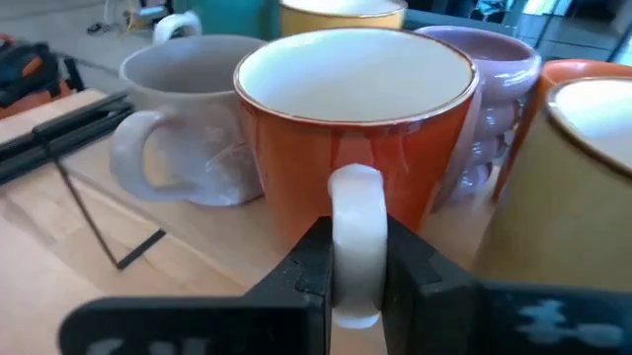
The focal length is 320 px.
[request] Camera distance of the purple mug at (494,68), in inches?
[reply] The z-distance from the camera to the purple mug at (494,68) is 7in.
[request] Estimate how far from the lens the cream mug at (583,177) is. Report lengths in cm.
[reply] Looking through the camera, the cream mug at (583,177) is about 10cm away.
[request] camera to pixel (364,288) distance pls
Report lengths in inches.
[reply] Along the camera's viewing axis, pixel (364,288) is 3in out.
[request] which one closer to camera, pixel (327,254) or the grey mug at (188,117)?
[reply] Comparing pixel (327,254) and the grey mug at (188,117), the smaller distance from the camera belongs to pixel (327,254).
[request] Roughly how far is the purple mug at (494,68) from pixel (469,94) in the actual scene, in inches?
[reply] Pixel (469,94) lies at a distance from the purple mug at (494,68) of about 3in.
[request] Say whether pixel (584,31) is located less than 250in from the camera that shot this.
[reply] yes
